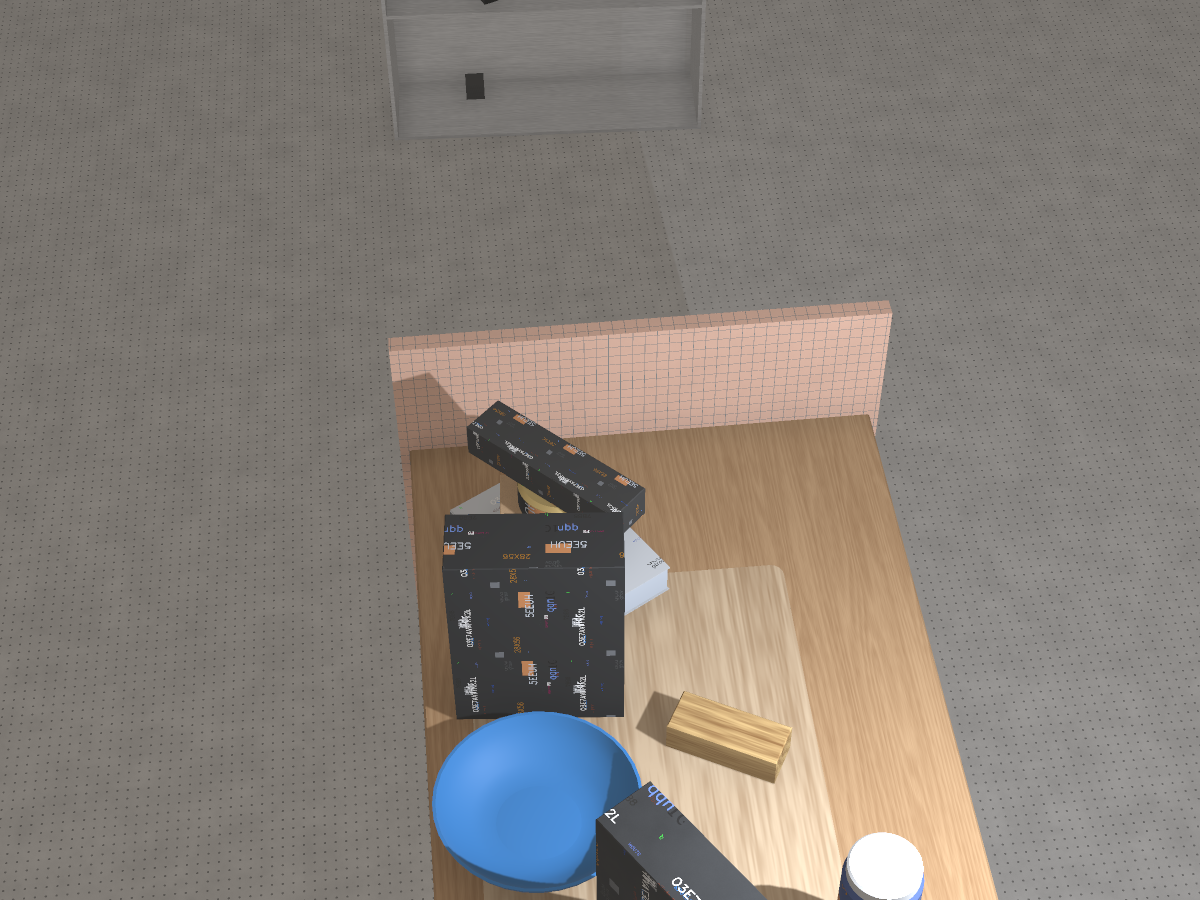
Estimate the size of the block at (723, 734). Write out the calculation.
Actual size ~ 11.4 cm
Endpoints: (671, 716), (785, 756)
Size in pixels = sqrt((785 - 671)**2 + (756 - 716)**2) = 121 px
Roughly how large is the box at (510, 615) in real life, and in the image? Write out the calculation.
Actual size ~ 16.1 cm
Endpoints: (447, 616), (624, 614)
Size in pixels = sqrt((624 - 447)**2 + (616 - 614)**2) = 177 px
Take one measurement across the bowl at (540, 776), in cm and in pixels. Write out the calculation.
Actual size ~ 17.9 cm
Endpoints: (487, 881), (572, 716)
Size in pixels = sqrt((572 - 487)**2 + (881 - 716)**2) = 186 px
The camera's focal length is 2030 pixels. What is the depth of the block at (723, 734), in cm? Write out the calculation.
Distance = focal length * actual size / size in pixels = 2030 * 11.4 / 121 = 191.3 cm
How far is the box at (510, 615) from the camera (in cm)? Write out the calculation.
Distance = focal length * actual size / size in pixels = 2030 * 16.1 / 177 = 184.6 cm
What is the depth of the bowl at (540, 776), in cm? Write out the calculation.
Distance = focal length * actual size / size in pixels = 2030 * 17.9 / 186 = 195.4 cm
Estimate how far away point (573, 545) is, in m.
1.805
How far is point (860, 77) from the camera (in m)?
3.842
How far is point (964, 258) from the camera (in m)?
3.497
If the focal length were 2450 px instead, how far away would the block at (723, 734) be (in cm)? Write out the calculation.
Distance = focal length * actual size / size in pixels = 2450 * 11.4 / 121 = 230.8 cm
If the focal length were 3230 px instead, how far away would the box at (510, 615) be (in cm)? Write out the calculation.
Distance = focal length * actual size / size in pixels = 3230 * 16.1 / 177 = 293.8 cm
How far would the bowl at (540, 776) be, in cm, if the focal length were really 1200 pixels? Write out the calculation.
Distance = focal length * actual size / size in pixels = 1200 * 17.9 / 186 = 115.5 cm
